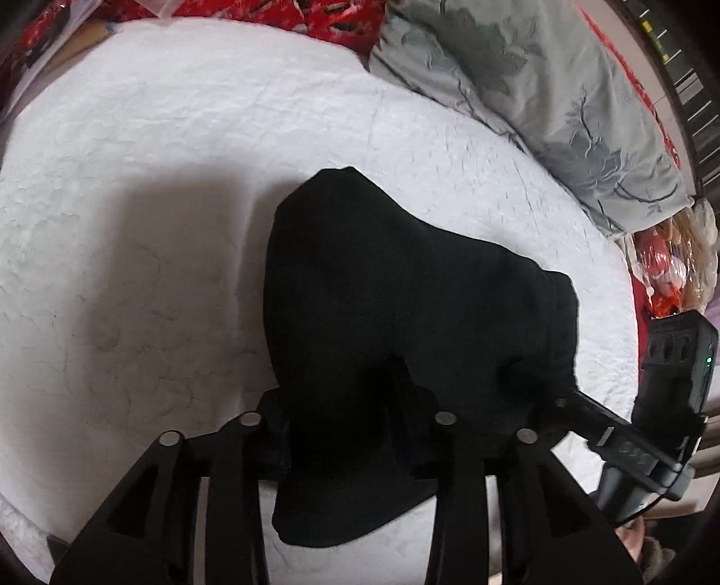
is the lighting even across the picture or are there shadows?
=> it's uneven, with a soft dark shadow falling across the left side of the white surface.
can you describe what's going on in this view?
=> black gripper jaws are positioned over a piece of dark fabric lying on a white, quilted-looking surface. a grey-green pillow with a leafy pattern sits near the top right, with some red patterned material along the top edge. there's also a clear plastic bag with red things in it over on the right.
Is pixel 477,140 more remote from the camera than pixel 150,209? (Y/N)
=> Y.
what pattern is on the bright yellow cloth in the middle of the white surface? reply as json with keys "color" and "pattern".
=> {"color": "black, not bright yellow", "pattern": "none visible, it looks plain"}
Depth reading at pixel 319,244, in millimetres?
=> The depth is 121 millimeters.
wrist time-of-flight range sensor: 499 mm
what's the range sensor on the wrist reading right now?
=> it reads 499 mm
